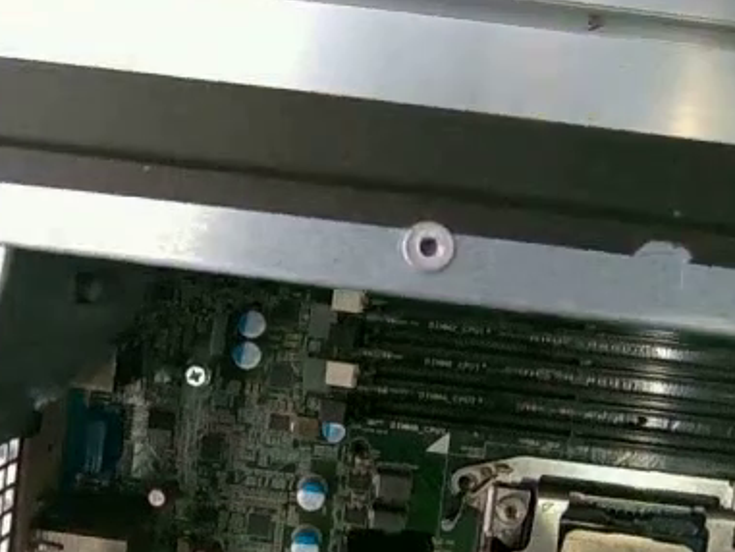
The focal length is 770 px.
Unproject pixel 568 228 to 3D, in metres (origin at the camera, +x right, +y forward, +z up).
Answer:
(0.020, 0.076, 0.005)

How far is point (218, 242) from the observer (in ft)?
0.247

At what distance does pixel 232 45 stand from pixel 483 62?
0.269 feet

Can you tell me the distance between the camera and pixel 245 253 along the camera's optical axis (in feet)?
0.247

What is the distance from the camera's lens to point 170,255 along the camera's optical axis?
0.075m

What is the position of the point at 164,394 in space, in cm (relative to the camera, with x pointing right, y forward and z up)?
(-5.9, 22.3, -3.5)

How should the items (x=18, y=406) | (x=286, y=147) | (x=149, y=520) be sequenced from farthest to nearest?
(x=149, y=520) > (x=18, y=406) > (x=286, y=147)

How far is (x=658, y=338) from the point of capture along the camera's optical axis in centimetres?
22.4

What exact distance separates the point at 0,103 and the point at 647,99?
8.79 inches

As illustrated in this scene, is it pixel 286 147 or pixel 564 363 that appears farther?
pixel 564 363

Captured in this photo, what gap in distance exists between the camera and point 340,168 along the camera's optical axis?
74 mm

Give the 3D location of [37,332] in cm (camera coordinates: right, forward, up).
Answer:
(-5.6, 12.7, -1.0)

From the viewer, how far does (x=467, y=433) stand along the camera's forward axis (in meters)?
0.224

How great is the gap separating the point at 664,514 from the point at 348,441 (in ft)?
0.305

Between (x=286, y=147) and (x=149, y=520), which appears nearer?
(x=286, y=147)

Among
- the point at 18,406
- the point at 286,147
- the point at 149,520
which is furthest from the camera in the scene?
the point at 149,520

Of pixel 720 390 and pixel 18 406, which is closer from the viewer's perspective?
pixel 18 406

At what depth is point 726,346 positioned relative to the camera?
0.737 ft

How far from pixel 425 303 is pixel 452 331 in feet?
0.037

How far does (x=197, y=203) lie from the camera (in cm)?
7.5

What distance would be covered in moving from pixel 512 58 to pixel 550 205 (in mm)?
190

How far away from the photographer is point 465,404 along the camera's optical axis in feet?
0.735

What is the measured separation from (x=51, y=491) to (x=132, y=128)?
0.533ft
